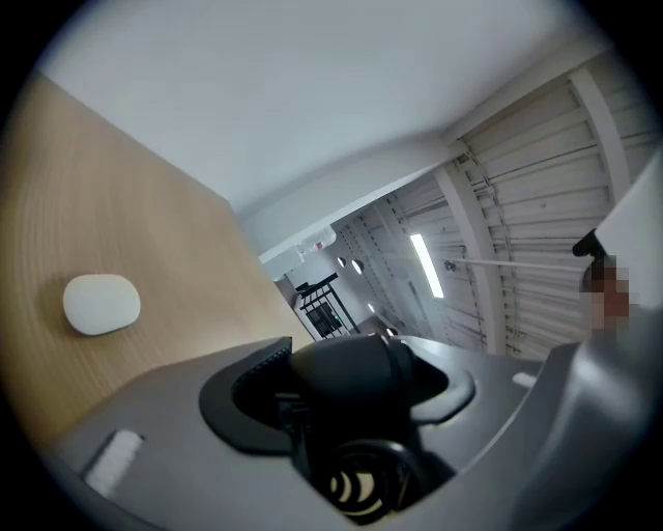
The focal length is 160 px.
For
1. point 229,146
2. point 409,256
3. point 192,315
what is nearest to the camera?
point 192,315

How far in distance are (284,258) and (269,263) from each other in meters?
0.154

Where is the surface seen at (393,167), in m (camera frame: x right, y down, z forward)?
(0.443, -0.730, 1.033)

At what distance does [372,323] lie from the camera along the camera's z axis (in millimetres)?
4490

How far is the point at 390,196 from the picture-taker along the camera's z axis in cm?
290.8

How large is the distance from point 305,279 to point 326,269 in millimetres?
625

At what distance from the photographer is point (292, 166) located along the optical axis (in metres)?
0.638

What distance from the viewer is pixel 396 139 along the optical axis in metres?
0.863

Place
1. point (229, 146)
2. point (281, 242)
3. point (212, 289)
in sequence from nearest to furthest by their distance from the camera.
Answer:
point (212, 289)
point (229, 146)
point (281, 242)

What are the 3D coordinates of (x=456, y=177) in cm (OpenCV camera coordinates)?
(134.4, -95.1, 133.9)

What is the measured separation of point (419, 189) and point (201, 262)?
275.8 cm

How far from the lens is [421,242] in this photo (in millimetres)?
1901

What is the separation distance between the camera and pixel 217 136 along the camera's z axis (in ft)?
0.890

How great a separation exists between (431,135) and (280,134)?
1366 millimetres

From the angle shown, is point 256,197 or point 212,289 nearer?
point 212,289

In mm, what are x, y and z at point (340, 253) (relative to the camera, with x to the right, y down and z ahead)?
(155, -275, 4115)

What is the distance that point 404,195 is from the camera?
254.0 cm

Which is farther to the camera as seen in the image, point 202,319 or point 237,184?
point 237,184

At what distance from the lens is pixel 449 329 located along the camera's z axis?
305.2 centimetres

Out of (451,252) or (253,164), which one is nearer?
(253,164)

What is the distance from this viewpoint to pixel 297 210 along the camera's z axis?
3.009 ft

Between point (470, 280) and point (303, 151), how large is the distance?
2.814m

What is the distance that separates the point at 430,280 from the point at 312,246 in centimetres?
171.5
